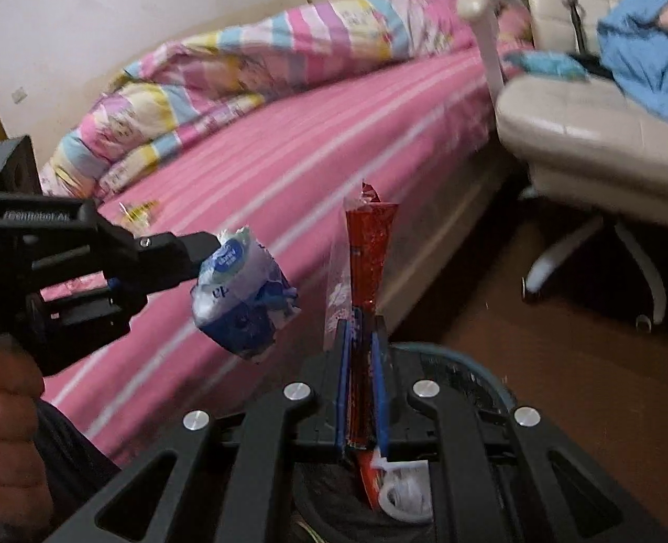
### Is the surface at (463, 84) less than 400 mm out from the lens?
no

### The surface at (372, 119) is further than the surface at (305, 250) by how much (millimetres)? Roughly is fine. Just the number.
79

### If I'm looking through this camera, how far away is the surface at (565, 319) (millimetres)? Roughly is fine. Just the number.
614

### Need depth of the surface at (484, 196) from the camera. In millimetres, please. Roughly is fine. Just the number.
710

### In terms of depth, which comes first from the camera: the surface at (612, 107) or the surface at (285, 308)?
surface at (285, 308)

